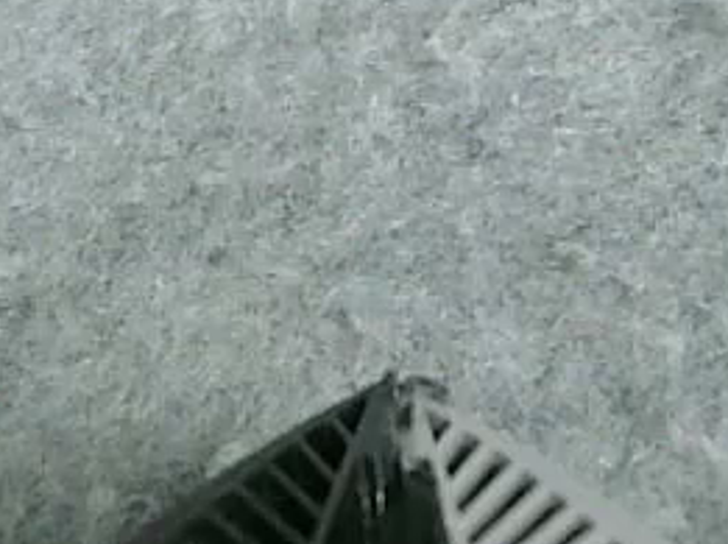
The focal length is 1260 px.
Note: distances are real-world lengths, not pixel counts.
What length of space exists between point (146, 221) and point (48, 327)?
25 millimetres

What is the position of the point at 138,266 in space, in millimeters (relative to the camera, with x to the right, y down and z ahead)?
(-40, -1, 226)

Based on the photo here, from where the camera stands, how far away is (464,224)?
8.23 inches

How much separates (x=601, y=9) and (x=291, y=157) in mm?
61

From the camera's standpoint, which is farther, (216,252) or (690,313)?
(216,252)

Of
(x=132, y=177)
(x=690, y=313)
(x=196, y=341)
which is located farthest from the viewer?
(x=132, y=177)

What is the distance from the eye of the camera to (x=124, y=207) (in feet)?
0.76

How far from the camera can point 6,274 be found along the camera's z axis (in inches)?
9.22

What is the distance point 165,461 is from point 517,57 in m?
0.09

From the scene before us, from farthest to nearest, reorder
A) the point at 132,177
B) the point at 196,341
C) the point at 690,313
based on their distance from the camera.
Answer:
the point at 132,177
the point at 196,341
the point at 690,313

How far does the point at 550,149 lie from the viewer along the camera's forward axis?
21.1 cm

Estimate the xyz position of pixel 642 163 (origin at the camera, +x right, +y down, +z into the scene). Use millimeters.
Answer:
(46, -18, 204)

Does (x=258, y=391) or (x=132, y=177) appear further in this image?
(x=132, y=177)

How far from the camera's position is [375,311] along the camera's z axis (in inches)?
8.15

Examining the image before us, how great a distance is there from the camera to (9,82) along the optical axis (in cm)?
25.6

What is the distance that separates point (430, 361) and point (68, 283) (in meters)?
0.07

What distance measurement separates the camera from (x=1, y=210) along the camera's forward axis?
0.794ft

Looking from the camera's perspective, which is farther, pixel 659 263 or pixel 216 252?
pixel 216 252

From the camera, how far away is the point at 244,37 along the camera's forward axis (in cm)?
24.3

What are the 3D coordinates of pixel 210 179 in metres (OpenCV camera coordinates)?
(-0.028, -0.017, 0.230)

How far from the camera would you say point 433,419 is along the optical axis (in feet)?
0.43

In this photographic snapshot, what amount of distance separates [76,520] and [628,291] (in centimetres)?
9.6
